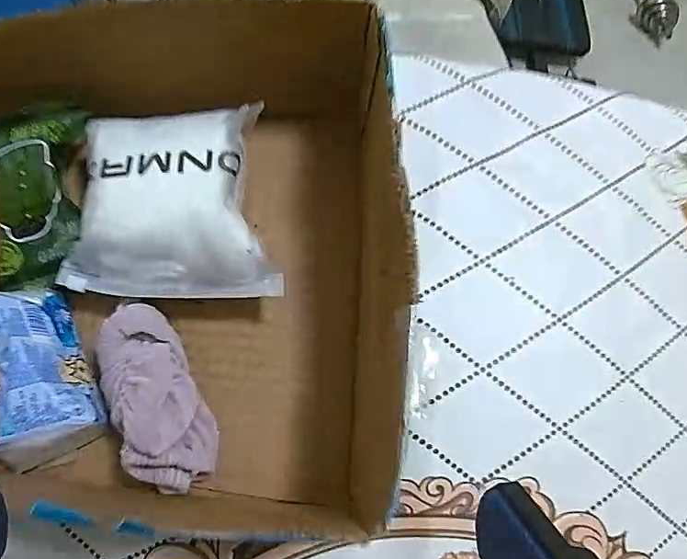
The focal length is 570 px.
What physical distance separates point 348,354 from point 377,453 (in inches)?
3.56

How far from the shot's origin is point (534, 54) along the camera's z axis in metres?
1.26

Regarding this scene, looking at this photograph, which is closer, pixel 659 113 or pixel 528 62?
pixel 659 113

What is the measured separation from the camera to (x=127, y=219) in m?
0.28

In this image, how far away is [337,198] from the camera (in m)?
0.35

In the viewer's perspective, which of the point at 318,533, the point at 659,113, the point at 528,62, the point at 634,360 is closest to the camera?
the point at 318,533

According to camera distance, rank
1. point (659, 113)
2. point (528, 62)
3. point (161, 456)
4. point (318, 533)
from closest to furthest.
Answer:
point (318, 533) → point (161, 456) → point (659, 113) → point (528, 62)

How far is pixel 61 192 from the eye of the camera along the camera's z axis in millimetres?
297

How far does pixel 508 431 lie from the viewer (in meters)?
0.32

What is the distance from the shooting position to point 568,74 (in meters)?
1.29

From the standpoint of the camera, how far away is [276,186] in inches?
13.66

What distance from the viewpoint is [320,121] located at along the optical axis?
0.36 m

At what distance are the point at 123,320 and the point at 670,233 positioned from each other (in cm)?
37.9

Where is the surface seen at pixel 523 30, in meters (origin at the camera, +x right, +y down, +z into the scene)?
(0.449, -0.588, 1.214)

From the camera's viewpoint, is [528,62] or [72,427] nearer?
[72,427]

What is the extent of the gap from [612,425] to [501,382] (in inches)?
3.37

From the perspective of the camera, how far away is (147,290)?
11.60 inches

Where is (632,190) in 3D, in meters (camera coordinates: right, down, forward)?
(0.217, -0.068, 0.379)

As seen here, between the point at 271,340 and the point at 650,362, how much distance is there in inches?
10.05

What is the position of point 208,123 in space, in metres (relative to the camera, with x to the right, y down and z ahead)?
(-0.072, -0.087, 0.298)

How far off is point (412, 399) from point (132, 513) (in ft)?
0.58

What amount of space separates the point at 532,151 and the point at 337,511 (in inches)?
10.69
